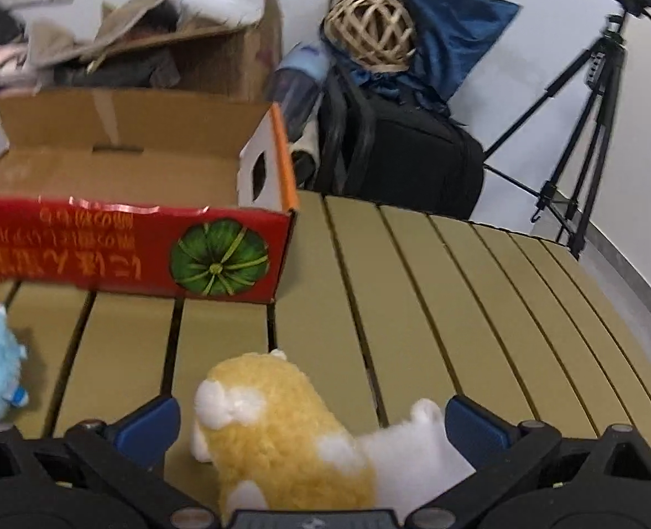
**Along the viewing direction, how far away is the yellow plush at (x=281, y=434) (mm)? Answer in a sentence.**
The camera's distance to the yellow plush at (x=281, y=434) comes out to 135 millimeters.

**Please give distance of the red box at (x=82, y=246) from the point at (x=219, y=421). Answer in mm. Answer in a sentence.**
Taking depth into account, the red box at (x=82, y=246) and the point at (x=219, y=421) are 142 millimeters apart.

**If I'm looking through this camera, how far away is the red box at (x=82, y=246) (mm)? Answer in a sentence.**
In this image, the depth of the red box at (x=82, y=246) is roughly 211 millimeters.

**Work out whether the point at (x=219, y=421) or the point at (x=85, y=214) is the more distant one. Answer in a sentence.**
Of the point at (x=219, y=421) and the point at (x=85, y=214), the one with the larger depth is the point at (x=85, y=214).

